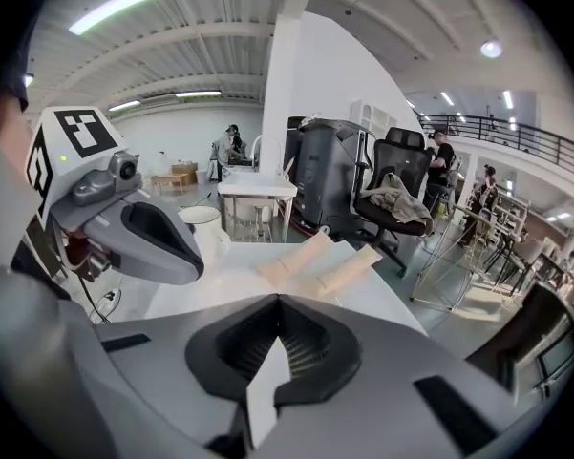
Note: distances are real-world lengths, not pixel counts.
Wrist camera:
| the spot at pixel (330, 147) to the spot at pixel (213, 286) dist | 121 centimetres |
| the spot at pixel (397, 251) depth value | 130 centimetres |
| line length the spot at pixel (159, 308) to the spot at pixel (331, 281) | 28 centimetres |
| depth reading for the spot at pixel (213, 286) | 22 centimetres |
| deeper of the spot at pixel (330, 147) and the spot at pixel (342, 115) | The spot at pixel (342, 115) |
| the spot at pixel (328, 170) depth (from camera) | 111 centimetres |
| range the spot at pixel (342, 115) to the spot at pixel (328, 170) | 189 centimetres |
